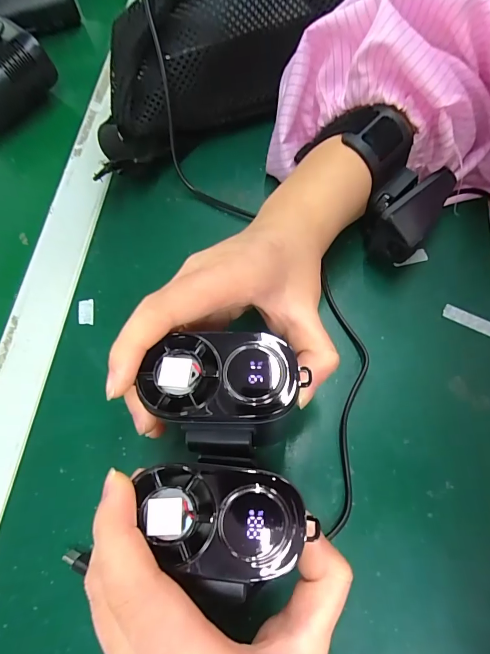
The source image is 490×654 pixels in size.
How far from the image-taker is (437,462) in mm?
194

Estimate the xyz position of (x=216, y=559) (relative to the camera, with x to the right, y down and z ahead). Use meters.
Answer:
(-0.009, 0.081, 0.110)

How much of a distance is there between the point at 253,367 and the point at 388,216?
5.75 inches

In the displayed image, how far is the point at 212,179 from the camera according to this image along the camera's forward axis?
12.13 inches

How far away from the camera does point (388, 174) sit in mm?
238

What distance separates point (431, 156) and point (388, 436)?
0.614 feet

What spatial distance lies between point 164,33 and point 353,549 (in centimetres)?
35.3

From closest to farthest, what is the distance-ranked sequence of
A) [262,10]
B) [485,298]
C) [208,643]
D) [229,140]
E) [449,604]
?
[208,643] → [449,604] → [485,298] → [262,10] → [229,140]

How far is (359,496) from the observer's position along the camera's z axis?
0.611ft

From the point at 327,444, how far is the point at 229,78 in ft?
0.913

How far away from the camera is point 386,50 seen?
0.223 metres

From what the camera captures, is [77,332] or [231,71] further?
[231,71]

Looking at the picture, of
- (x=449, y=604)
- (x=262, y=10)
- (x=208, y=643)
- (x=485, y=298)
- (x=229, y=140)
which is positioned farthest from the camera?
(x=229, y=140)

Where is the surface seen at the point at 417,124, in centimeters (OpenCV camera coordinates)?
(10.5, -11.7, 23.4)

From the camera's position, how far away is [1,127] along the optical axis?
352 mm

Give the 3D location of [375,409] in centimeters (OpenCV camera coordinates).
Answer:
(8.1, 5.4, 21.0)

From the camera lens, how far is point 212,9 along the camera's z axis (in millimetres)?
276

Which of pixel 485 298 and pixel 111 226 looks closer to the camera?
pixel 485 298

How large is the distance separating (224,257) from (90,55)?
0.423 metres

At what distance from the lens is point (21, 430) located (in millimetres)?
216

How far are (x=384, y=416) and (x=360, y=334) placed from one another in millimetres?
56

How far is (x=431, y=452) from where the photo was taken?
7.78 inches

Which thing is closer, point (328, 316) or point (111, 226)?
point (328, 316)
